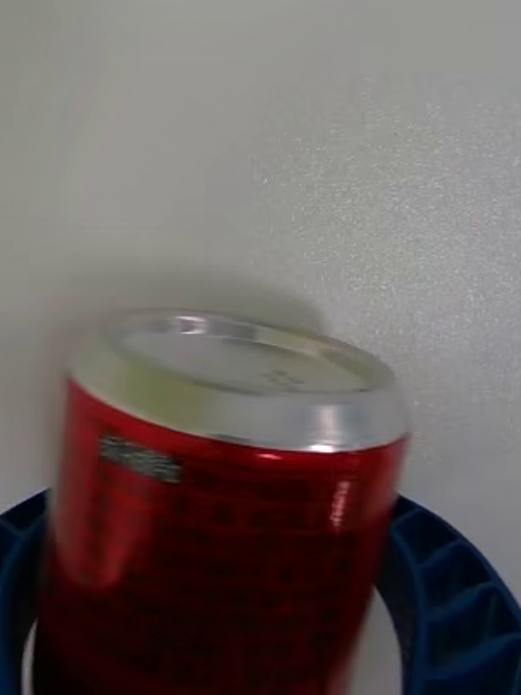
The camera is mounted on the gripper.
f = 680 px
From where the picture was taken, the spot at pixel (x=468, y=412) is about 132 mm away.
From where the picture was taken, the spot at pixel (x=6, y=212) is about 119 mm away.
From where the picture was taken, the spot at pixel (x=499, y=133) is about 121 mm away.
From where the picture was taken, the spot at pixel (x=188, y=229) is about 122 mm away.
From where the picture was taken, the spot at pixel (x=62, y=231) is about 121 mm away.
